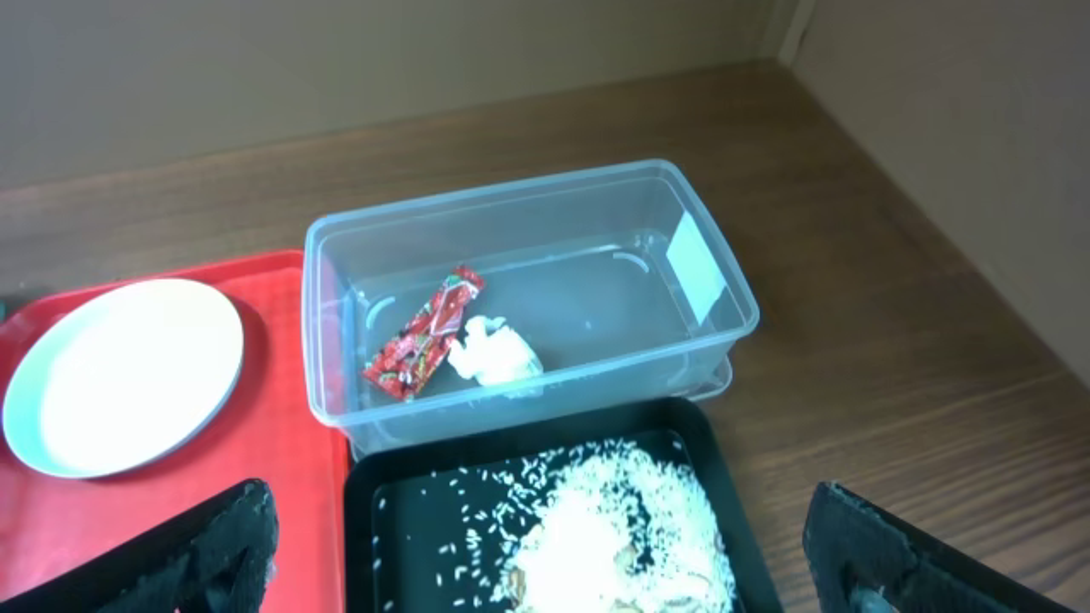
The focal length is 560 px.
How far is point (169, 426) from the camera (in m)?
0.441
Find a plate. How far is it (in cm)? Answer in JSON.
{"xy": [126, 375], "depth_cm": 47.0}
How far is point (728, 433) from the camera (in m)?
0.447
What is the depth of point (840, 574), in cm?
8.4
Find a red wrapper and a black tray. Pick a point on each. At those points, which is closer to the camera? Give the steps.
Red wrapper: pixel (399, 372), depth ≈ 45.5 cm
Black tray: pixel (414, 525), depth ≈ 40.3 cm
Comparison: 40.3 < 45.5
Closer to the camera: black tray
